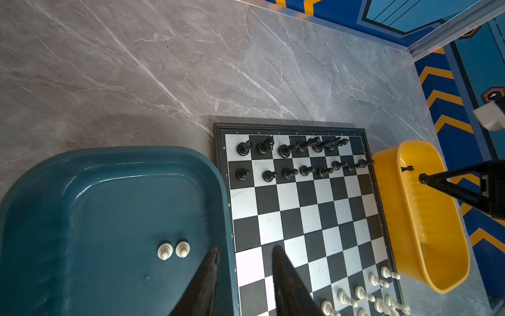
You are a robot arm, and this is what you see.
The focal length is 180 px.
Input: How far must the end effector travel sideways and vertically to aim directly at the tiny glossy white pawn @ x=376, y=281 in cm? Tell me briefly.
Output: Jog 21.3 cm to the right and 21.1 cm down.
Input: How far to the side of the end effector does the board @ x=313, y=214 lie in cm? Tell me briefly.
Output: It comes to 10.7 cm to the right.
Input: Would the gripper still be short of the dark blue plastic tray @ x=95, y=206 after advancing 5 cm in the direction it points? (yes/no)
Output: Yes.
